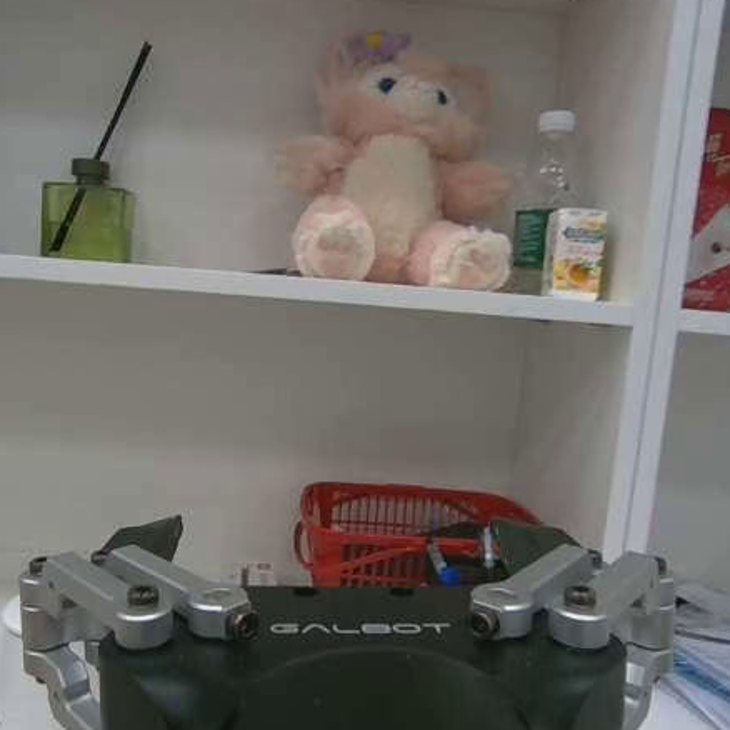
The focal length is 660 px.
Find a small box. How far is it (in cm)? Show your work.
Position in the image: (570, 267)
Edges: (545, 250), (603, 256)
Span in the image = sqrt((603 - 545)^2 + (256 - 250)^2) = 58 px
Real span: about 4.8 cm
Distance = focal length * real span / span in the image = 660 * 4.8 / 58 = 54.6 cm
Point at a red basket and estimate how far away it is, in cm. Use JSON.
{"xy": [374, 550], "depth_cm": 61.0}
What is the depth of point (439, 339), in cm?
76.4
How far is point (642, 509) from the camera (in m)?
0.55
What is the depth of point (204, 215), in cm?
74.4
